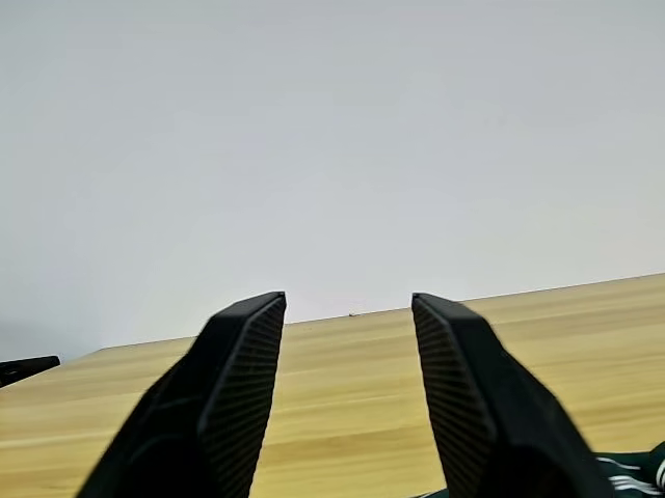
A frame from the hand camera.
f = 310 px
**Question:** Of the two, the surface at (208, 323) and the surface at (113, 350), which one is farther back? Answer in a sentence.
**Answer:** As for the surface at (208, 323) and the surface at (113, 350), the farther away is the surface at (113, 350).

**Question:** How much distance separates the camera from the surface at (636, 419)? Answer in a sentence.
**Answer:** The surface at (636, 419) lies at roughly 28.7 centimetres from the camera.

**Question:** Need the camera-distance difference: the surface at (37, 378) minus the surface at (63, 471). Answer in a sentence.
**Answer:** Relative to the surface at (63, 471), the surface at (37, 378) is further back by 32.4 centimetres.

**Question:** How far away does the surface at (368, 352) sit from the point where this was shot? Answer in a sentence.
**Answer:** The surface at (368, 352) lies at roughly 56.8 centimetres from the camera.

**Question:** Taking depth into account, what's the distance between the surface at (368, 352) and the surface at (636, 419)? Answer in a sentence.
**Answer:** Going straight from the surface at (368, 352) to the surface at (636, 419) covers 35.8 centimetres.

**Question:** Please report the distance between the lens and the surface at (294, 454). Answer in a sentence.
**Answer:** The camera is separated from the surface at (294, 454) by 30.8 centimetres.

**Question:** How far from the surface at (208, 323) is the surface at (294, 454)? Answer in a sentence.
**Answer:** From the surface at (294, 454) to the surface at (208, 323) it is 29.1 centimetres.

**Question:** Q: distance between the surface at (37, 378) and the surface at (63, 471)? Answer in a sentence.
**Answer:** The estimated distance from the surface at (63, 471) to the surface at (37, 378) is 46.8 centimetres.

